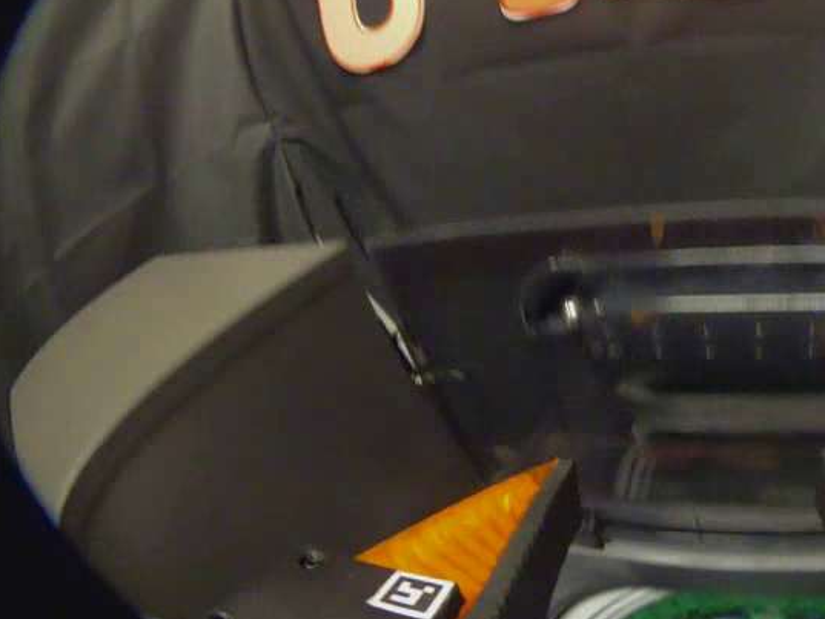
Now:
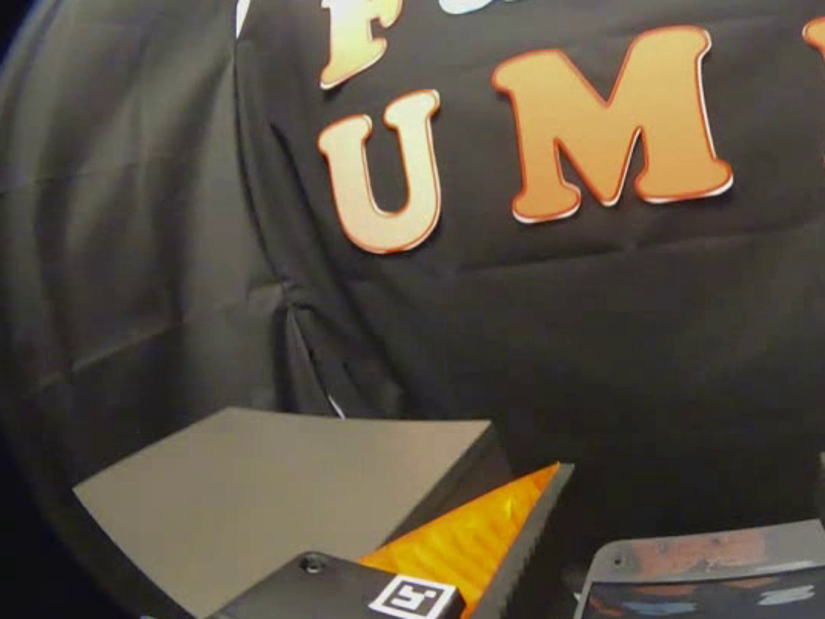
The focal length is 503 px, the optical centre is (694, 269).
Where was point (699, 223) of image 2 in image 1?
[728, 21]
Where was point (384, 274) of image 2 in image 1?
[373, 96]
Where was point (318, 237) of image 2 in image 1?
[313, 70]
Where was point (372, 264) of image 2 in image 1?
[361, 87]
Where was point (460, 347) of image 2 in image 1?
[443, 178]
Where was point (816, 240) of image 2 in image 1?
out of view
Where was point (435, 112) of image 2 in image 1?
out of view
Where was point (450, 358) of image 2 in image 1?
[435, 191]
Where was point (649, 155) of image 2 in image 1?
out of view
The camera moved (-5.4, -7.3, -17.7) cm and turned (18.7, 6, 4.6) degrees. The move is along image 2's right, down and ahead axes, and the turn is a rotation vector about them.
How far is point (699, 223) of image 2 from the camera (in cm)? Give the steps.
Same point in image 1: (728, 21)
Lens distortion: too large to triangulate
Estimated depth ≈ 84.9 cm
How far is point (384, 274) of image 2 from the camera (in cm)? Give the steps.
Same point in image 1: (373, 96)
Lens distortion: too large to triangulate
Estimated depth ≈ 93.6 cm
